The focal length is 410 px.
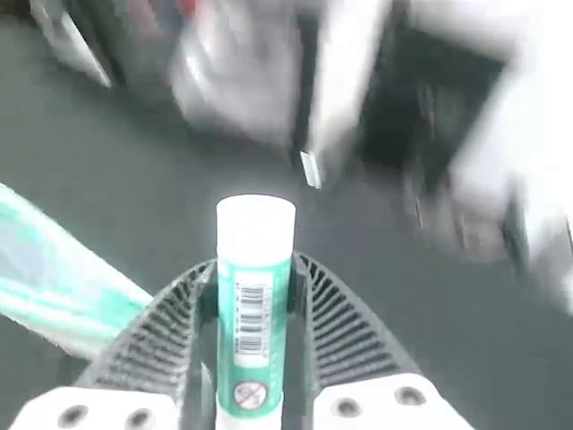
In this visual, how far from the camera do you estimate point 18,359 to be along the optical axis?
29.5 cm

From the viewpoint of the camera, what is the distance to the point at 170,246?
1.287 feet

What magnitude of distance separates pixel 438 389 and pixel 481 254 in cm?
18.5

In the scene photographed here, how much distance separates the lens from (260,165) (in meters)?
0.505

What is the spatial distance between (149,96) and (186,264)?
0.299 m

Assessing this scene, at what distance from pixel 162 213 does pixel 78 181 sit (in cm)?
9.8

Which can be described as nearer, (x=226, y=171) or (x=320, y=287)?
(x=320, y=287)

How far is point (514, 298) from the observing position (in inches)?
16.79

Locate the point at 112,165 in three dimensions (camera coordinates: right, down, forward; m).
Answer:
(-0.189, -0.049, 0.456)

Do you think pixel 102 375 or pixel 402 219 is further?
pixel 402 219

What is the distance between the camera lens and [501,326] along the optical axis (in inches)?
15.69

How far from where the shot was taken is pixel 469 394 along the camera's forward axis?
1.122ft

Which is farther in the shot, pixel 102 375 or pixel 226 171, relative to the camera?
pixel 226 171

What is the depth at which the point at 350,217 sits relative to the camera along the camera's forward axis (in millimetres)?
469

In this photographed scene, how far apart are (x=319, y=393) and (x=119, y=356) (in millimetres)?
41

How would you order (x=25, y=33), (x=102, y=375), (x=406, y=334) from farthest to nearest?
1. (x=25, y=33)
2. (x=406, y=334)
3. (x=102, y=375)

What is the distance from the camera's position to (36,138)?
1.529ft

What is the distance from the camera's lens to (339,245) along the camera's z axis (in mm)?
435

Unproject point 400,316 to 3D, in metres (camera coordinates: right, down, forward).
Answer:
(0.113, 0.102, 0.385)

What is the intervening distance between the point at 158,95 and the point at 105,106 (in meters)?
0.076

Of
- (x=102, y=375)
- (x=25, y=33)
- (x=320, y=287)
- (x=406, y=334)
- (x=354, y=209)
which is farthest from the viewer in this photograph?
(x=25, y=33)

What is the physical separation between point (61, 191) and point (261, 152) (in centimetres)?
23.4

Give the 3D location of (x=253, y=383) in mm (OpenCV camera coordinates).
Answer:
(-8, 54, 125)
